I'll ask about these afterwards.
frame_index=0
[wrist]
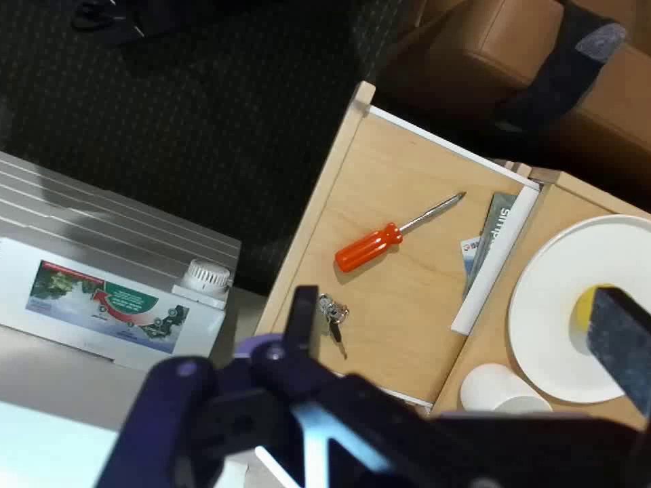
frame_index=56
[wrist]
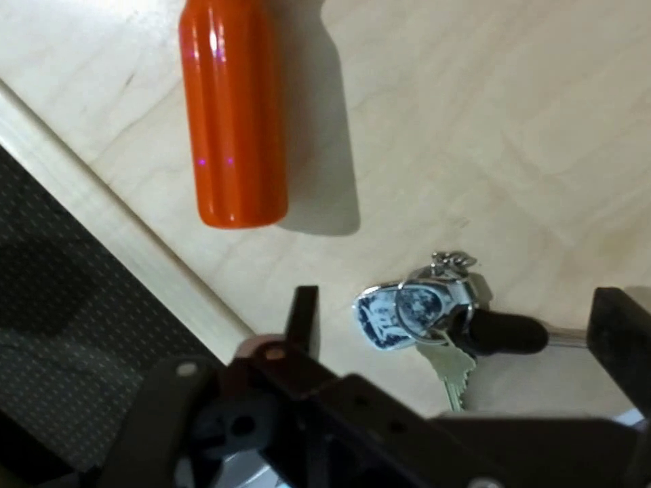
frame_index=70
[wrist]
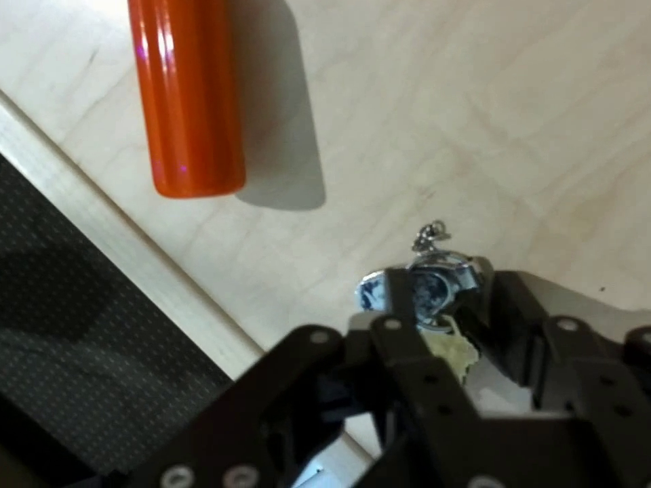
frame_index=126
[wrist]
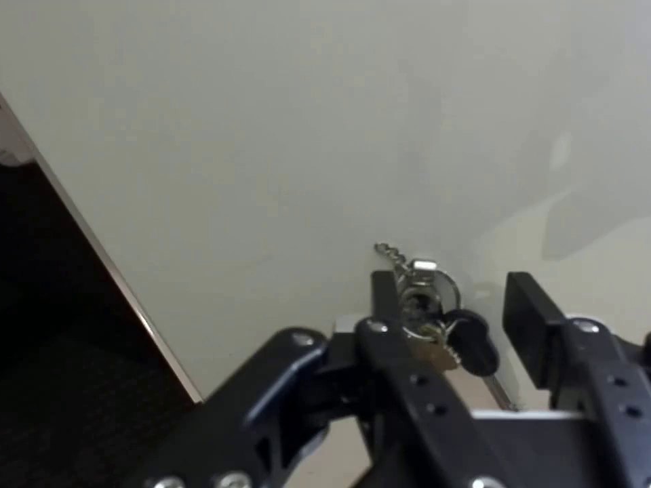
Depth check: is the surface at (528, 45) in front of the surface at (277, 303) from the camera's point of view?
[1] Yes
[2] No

1

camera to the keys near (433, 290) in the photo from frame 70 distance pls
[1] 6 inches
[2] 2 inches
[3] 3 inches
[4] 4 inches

1

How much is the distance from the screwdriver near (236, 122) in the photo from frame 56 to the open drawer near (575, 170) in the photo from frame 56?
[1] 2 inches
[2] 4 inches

2

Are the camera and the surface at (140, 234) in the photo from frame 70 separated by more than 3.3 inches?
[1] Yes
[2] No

1

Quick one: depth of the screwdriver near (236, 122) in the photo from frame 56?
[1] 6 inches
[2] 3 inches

1

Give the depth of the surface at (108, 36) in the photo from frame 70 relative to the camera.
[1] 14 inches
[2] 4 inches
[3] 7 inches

3

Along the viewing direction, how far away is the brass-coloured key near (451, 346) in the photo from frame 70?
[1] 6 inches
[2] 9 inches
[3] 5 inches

1

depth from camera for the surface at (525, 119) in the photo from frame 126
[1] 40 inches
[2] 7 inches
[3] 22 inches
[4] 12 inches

2

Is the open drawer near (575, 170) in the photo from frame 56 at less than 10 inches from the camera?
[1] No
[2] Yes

2

